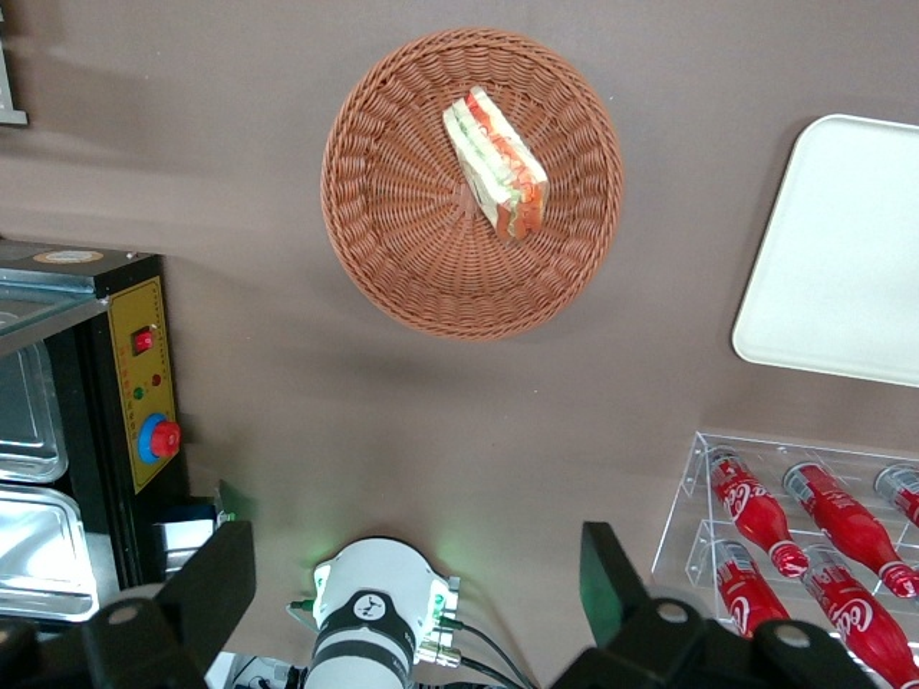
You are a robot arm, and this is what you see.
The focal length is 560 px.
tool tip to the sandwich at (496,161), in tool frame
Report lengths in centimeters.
Right: 4 cm, then up: 16 cm, then forward: 35 cm.

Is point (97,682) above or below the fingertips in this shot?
Below.

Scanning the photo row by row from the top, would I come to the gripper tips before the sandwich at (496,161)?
No.

